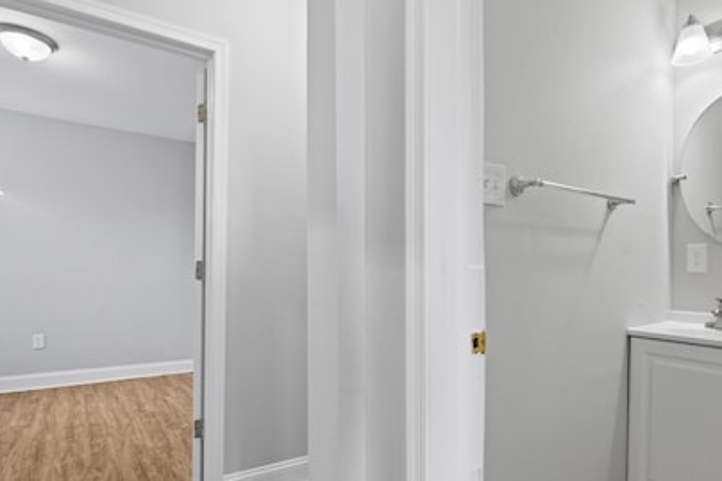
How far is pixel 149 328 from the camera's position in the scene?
4564 mm

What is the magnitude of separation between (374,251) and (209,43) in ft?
5.19

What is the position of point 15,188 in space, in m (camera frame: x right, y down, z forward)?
(-2.99, -0.43, 4.10)

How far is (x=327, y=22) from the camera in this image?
1.08m

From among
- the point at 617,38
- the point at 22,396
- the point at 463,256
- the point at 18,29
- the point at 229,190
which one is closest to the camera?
the point at 463,256

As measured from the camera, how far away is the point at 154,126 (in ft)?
14.6

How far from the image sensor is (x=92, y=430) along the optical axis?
9.58 ft

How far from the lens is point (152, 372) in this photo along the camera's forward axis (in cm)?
452

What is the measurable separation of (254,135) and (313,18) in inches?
42.1

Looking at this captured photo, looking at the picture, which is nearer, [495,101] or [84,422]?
[495,101]

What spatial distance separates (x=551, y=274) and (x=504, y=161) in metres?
0.41

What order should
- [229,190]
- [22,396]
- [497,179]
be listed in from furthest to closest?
[22,396]
[229,190]
[497,179]

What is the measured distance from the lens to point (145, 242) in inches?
183

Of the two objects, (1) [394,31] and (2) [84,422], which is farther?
(2) [84,422]

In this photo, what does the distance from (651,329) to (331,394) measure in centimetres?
141

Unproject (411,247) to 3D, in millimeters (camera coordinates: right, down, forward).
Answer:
(99, 16, 814)

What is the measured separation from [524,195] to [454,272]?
26.7 inches

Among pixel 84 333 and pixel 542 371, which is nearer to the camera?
pixel 542 371

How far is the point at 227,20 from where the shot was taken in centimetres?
210

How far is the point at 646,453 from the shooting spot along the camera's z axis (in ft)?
5.20

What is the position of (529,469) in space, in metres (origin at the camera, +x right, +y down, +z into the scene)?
(0.54, 0.72, 1.32)

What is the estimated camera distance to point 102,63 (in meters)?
3.25

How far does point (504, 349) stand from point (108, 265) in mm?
4259
